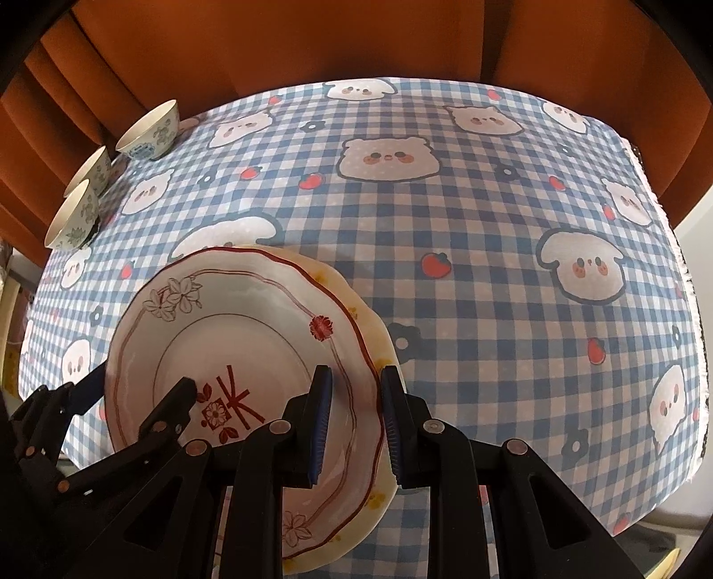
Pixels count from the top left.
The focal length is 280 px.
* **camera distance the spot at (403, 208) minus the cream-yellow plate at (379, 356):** 0.11m
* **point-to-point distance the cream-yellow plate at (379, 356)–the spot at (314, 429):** 0.04m
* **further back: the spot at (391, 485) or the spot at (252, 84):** The spot at (252, 84)
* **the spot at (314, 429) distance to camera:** 0.08m
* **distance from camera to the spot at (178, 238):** 0.24m
